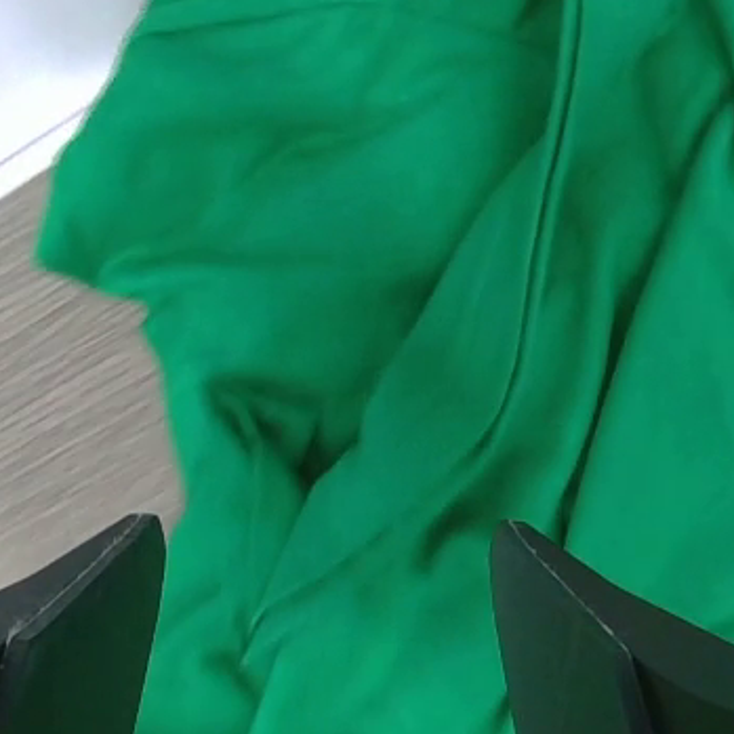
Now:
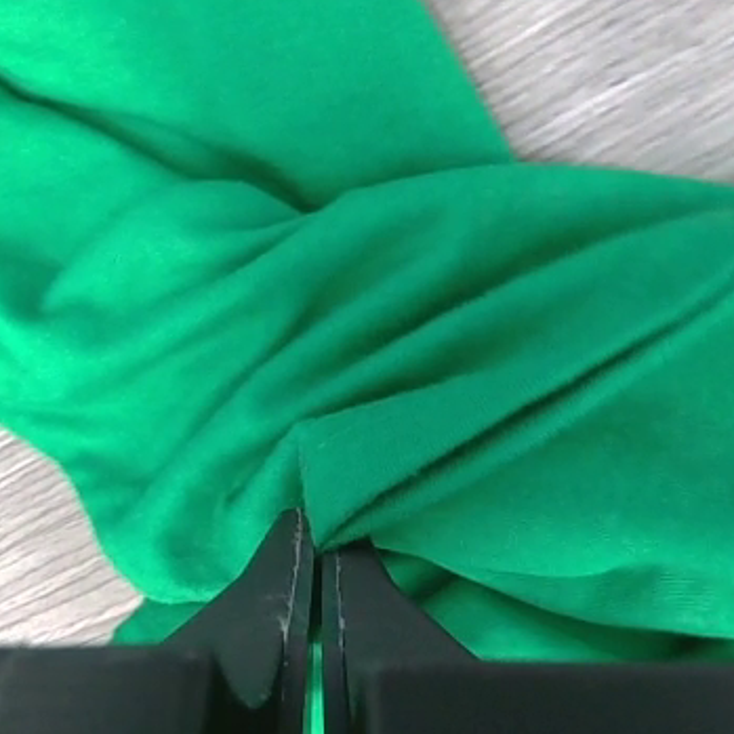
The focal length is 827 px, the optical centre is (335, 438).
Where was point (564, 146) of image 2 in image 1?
out of view
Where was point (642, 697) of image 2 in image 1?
on the gripper
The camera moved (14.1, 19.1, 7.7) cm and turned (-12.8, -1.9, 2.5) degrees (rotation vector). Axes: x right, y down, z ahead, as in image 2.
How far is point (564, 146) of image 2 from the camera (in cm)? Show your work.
Match in image 1: out of view, so can't triangulate
Depth ≈ 15.6 cm
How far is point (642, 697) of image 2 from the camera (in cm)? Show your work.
Match in image 1: it moves with the camera, so can't triangulate
Depth ≈ 3.4 cm
